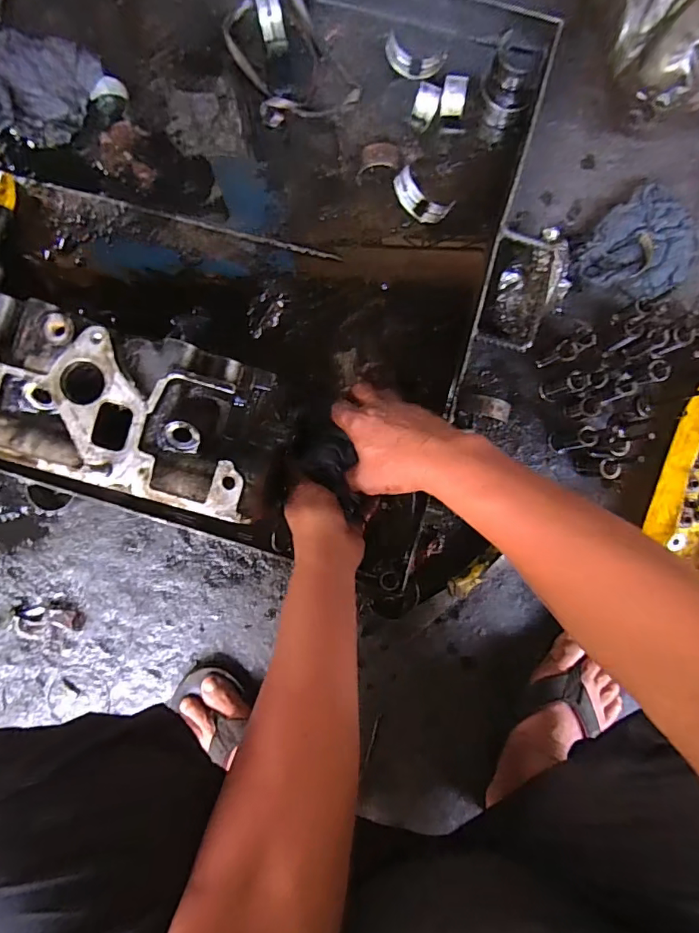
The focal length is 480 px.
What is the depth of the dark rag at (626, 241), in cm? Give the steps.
Opposite edges: (664, 187), (575, 284)
True size ≈ 15.9 cm
Size in the image = √((664 - 575)² + (284 - 187)²) = 132 px
Depth = focal length · true size / size in the image = 480 · 15.9 / 132 = 57.8 cm
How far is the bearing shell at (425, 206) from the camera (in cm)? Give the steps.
Opposite edges: (394, 177), (445, 217)
True size ≈ 7.8 cm
Size in the image = √((445 - 394)² + (217 - 177)²) = 65 px
Depth = focal length · true size / size in the image = 480 · 7.8 / 65 = 57.6 cm
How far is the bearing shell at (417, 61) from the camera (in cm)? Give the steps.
Opposite edges: (384, 45), (442, 67)
True size ≈ 7.6 cm
Size in the image = √((442 - 384)² + (67 - 45)²) = 62 px
Depth = focal length · true size / size in the image = 480 · 7.6 / 62 = 58.8 cm
